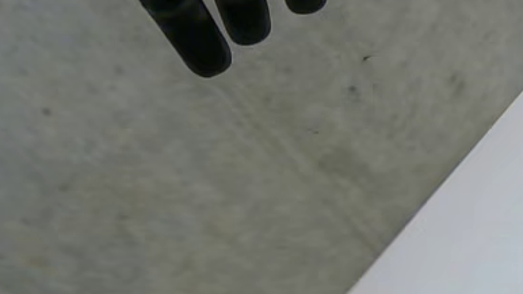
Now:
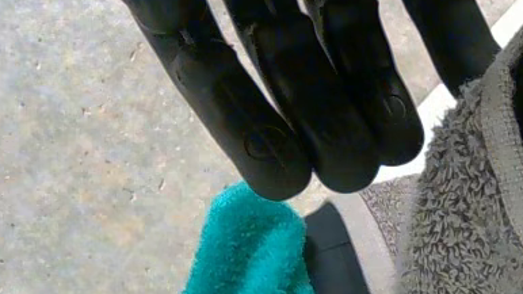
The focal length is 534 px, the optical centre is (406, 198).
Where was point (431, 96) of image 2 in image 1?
[415, 219]
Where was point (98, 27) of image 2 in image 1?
[23, 161]
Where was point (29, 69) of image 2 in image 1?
out of view
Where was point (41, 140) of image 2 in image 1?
out of view
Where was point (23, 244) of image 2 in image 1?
out of view
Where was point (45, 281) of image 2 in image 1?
out of view
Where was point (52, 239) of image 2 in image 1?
out of view
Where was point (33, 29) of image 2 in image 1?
out of view
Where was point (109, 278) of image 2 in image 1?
out of view
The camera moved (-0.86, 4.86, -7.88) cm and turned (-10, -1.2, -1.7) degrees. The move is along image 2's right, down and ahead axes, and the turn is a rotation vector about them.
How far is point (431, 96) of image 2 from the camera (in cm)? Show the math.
Same point in image 1: (415, 219)
Lens distortion: small
Without the rotation = (415, 219) rotated by (10, 1.2, 1.7) degrees = (427, 126)
Disparity in y = 126 - 96 = 30 px
Pixels from centre = 126 - 198 = -72 px
Depth = (focal length * move down - pixels from centre * move ahead) / disparity = (534 * 4.86 - (-72) * (-7.88)) / 30 = (2595.24 - 567.36) / 30 = 2027.88 / 30 = 67.6 cm
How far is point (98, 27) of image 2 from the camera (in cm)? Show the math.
Same point in image 1: (23, 161)
Lens distortion: small
Without the rotation = (23, 161) rotated by (10, 1.2, 1.7) degrees = (31, 55)
Disparity in x = 31 - 98 = -67 px
Pixels from centre = 31 - 406 = -375 px
Depth = (focal length * move right - pixels from centre * move ahead) / disparity = (534 * (-0.86) - (-375) * (-7.88)) / (-67) = (-459.24 - 2955) / (-67) = -3414.24 / (-67) = 51.0 cm
